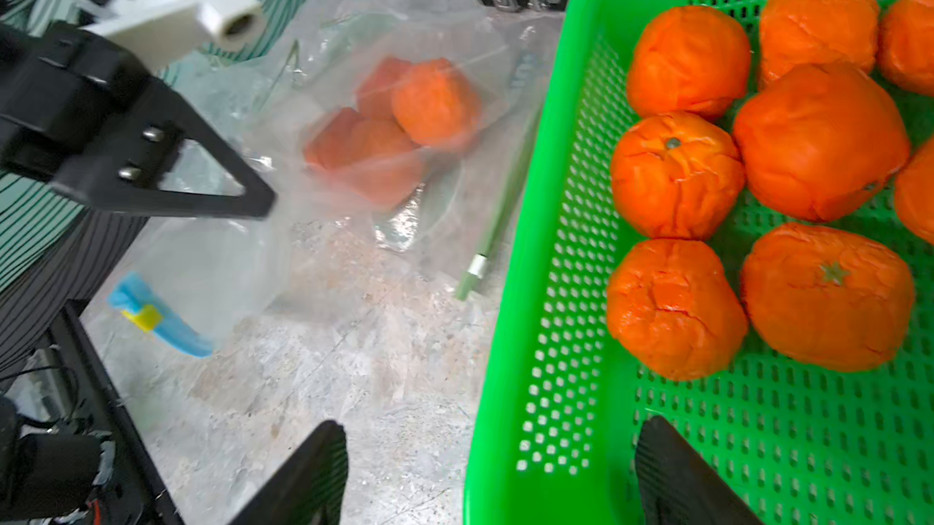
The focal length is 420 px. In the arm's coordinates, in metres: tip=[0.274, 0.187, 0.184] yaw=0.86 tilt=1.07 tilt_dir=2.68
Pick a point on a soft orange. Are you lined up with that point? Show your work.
Soft orange: pixel (675, 313)
Spot straight below the gripper: (608, 464)
Offset right in the picture: about 0.047 m
Offset up in the picture: about 0.057 m
Picture right, in the arm's axes = (cos(yaw), sin(yaw)) = (cos(0.86), sin(0.86)) = (0.652, 0.758)
Picture up, in the arm's axes = (-sin(yaw), cos(yaw)) = (-0.758, 0.652)
Move = offset right * picture right + offset up * picture up = 0.047 * (0.652, 0.758) + 0.057 * (-0.758, 0.652) = (-0.013, 0.073) m
Target = tip + move = (0.274, 0.187) + (-0.013, 0.073) = (0.261, 0.260) m
Length of the move = sqrt((-0.013)^2 + 0.073^2) = 0.074 m
Lined up (within 0.02 m)? 0.074 >= 0.02, so no
